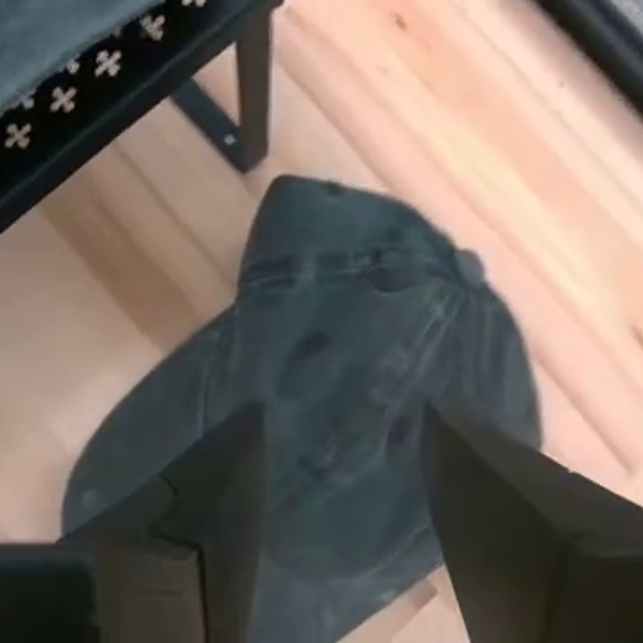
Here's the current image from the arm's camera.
Measured along the approach axis, the fingertips are short of the grey hat at 368,328 by 11.3 cm.
Taken left-right from the claw, the grey hat at 368,328 is located 1.7 cm to the right.
